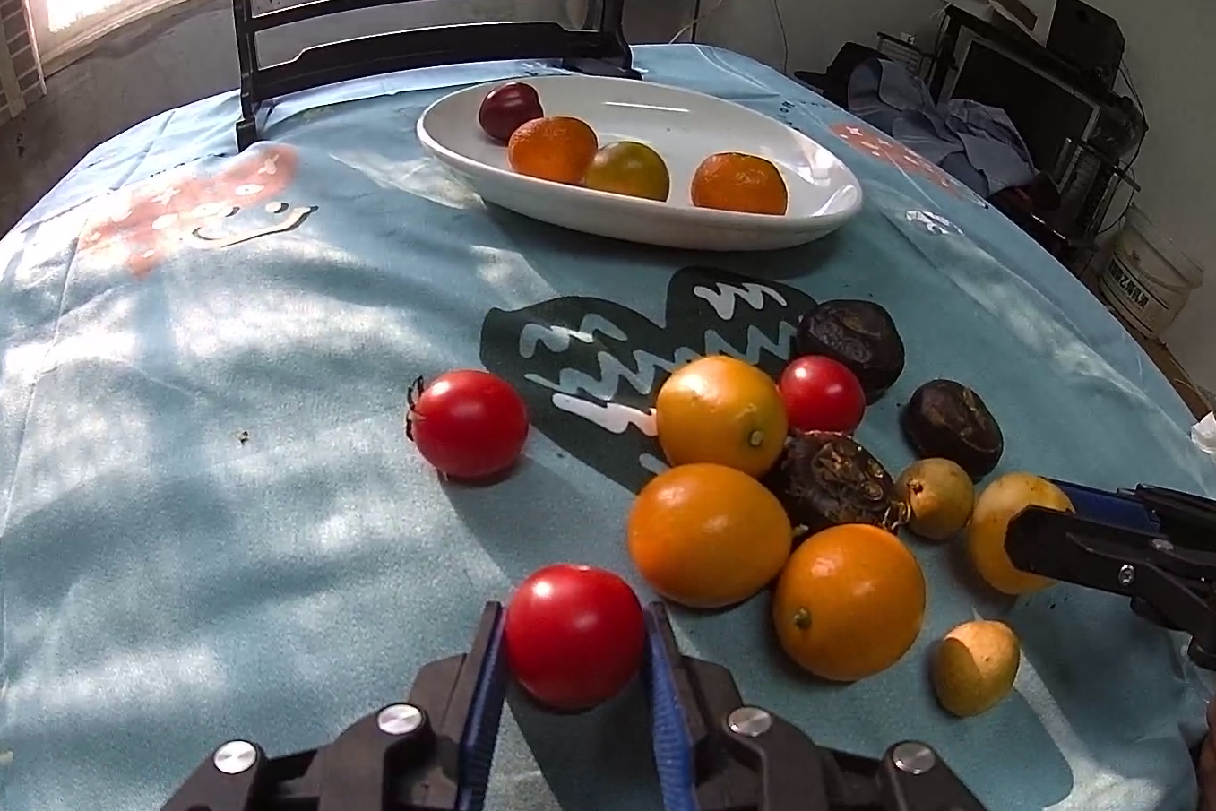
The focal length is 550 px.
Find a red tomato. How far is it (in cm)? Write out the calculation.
Location: (573, 646)
Edges: (504, 638), (645, 638)
Size in the image = 645 − 504 = 141 px
True size ≈ 2.9 cm
Depth = focal length × true size / size in the image = 550 × 2.9 / 141 = 11.3 cm
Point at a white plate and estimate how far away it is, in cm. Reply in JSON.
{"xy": [761, 221], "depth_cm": 19.5}
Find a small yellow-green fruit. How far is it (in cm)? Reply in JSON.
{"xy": [937, 498], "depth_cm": 13.9}
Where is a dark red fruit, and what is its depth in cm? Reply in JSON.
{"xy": [511, 107], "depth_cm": 27.3}
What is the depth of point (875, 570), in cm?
10.8
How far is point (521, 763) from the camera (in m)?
0.110
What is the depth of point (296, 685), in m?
0.113
